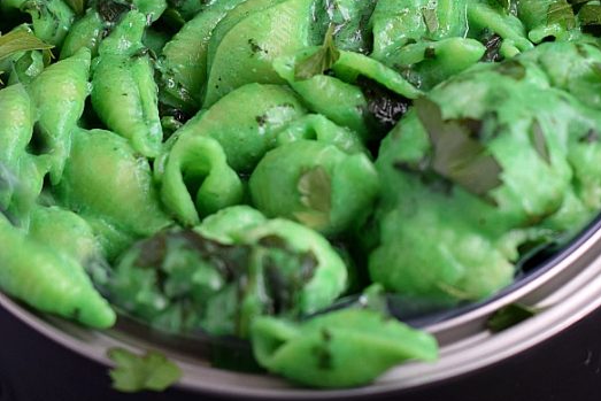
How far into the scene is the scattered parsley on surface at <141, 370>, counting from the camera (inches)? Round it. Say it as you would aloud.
Thirteen inches.
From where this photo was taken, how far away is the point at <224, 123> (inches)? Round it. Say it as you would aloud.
Fourteen inches.
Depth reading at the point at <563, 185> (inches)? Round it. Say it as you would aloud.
Thirteen inches.
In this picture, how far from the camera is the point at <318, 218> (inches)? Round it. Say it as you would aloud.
Fourteen inches.
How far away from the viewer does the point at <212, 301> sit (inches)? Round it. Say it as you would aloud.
Thirteen inches.
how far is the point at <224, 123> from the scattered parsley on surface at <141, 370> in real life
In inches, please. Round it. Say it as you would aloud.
Two inches.
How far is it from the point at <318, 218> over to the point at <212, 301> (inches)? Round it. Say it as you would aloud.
One inch.
